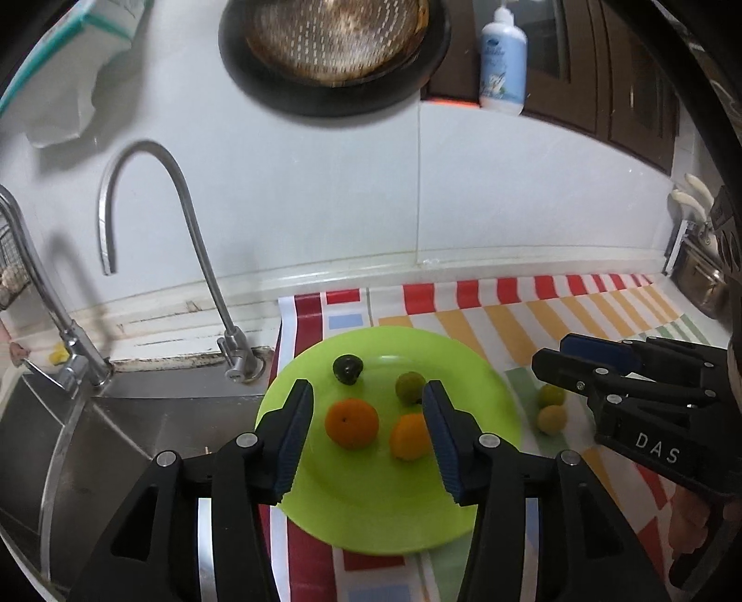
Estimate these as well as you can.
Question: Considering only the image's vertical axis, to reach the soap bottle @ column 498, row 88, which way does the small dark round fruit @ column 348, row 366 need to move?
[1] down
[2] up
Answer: [2]

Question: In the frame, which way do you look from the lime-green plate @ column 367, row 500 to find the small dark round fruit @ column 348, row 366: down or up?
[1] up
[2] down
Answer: [1]

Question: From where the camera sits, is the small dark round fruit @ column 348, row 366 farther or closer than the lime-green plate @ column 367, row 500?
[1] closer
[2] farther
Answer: [2]

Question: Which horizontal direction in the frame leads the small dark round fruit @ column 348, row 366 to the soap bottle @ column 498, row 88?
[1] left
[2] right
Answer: [2]

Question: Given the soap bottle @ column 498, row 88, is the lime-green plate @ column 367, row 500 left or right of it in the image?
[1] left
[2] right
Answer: [1]

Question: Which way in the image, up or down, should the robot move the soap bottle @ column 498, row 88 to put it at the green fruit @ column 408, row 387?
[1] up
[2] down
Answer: [2]

